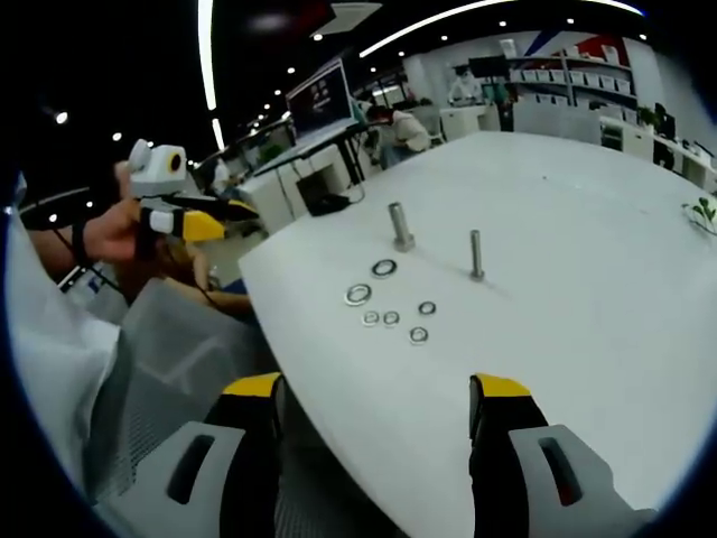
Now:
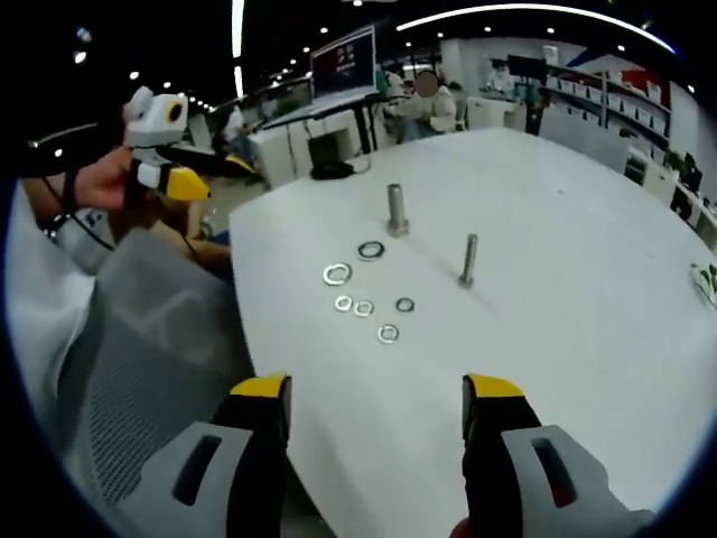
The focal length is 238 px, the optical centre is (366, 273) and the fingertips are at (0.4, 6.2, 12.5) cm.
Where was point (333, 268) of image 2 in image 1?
[352, 290]
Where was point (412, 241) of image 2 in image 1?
[420, 252]
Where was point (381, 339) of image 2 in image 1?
[412, 342]
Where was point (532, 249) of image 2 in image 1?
[531, 235]
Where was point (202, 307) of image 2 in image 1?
[226, 355]
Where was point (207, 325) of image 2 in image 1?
[234, 372]
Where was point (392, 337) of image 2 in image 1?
[422, 338]
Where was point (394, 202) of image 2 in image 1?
[397, 220]
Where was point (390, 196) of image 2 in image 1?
[392, 215]
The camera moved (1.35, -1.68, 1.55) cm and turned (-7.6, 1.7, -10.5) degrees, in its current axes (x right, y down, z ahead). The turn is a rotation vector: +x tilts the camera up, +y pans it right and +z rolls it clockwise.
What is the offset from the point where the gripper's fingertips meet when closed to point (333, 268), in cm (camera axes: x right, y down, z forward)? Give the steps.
In image 1: (352, 290)
Lens distortion: small
Corrected for the turn = (352, 290) rotated by (7.6, -1.7, 10.5) degrees = (345, 255)
Disparity in y = 255 - 268 = -13 px
Pixels from centre = 255 - 273 = -18 px
Depth = (focal length * move down - pixels from centre * move ahead) / disparity = (238 * (-1.68) - (-18) * 1.55) / (-13) = (-399.84 - (-27.9)) / (-13) = -371.94 / (-13) = 28.6 cm
Right of the camera = (x - centre x) * depth / focal length = (333 - 366) * 28.6 / 238 = -4.0 cm
Down from the camera = (y - centre y) * depth / focal length = (268 - 273) * 28.6 / 238 = -0.6 cm
From the fingertips = (right, down, depth) - fingertips = (-4.0, -0.6, 28.6) - (0.4, 6.2, 12.5) = (-4.4, -6.8, 16.1) cm
Would closing now pinch that exact spot? no
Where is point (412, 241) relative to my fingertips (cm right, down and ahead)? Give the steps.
In image 1: (420, 252)
Lens distortion: small
Corrected for the turn = (420, 252) rotated by (7.6, -1.7, 10.5) degrees = (419, 230)
Disparity in y = 230 - 241 = -11 px
Pixels from centre = 230 - 273 = -43 px
Depth = (focal length * move down - pixels from centre * move ahead) / disparity = (238 * (-1.68) - (-43) * 1.55) / (-11) = (-399.84 - (-66.65)) / (-11) = -333.19 / (-11) = 30.3 cm
Right of the camera = (x - centre x) * depth / focal length = (412 - 366) * 30.3 / 238 = 5.9 cm
Down from the camera = (y - centre y) * depth / focal length = (241 - 273) * 30.3 / 238 = -4.1 cm
From the fingertips = (right, down, depth) - fingertips = (5.9, -4.1, 30.3) - (0.4, 6.2, 12.5) = (5.5, -10.3, 17.8) cm
Would closing now pinch that exact spot? no
